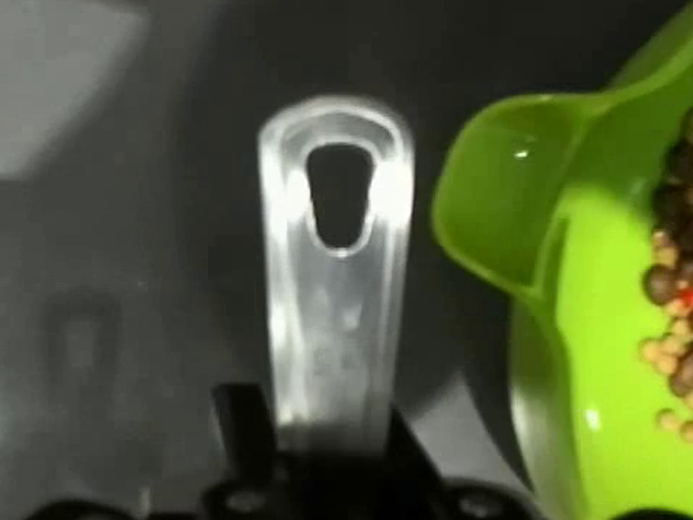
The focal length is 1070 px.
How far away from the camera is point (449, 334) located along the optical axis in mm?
299

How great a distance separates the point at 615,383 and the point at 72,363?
145mm

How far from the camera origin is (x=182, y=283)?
0.29 m

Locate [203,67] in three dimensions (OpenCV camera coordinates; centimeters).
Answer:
(-3.8, -5.1, 28.6)

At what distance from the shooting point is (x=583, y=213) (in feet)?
0.94

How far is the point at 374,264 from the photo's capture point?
0.15 meters

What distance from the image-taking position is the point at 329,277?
151 mm

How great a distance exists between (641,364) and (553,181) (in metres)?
0.10

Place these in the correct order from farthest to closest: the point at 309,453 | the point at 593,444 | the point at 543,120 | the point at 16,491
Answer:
the point at 593,444, the point at 16,491, the point at 543,120, the point at 309,453

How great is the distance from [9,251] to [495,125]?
5.22 inches

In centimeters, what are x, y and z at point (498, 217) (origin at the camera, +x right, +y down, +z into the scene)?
(2.9, -0.8, 22.3)

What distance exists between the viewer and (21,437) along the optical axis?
0.915ft

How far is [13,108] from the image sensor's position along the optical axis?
277 mm

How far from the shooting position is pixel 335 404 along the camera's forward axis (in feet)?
0.49

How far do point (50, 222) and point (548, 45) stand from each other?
0.454 feet

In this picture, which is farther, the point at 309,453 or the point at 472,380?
the point at 472,380

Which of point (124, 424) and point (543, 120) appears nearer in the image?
point (543, 120)

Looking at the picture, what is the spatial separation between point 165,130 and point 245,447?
15.4 cm

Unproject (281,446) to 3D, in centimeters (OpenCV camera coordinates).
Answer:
(-0.9, 2.5, 14.6)

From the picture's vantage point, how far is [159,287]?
285 mm

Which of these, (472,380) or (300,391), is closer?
(300,391)

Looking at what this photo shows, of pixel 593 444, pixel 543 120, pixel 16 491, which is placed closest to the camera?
pixel 543 120

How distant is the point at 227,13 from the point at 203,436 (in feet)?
0.37
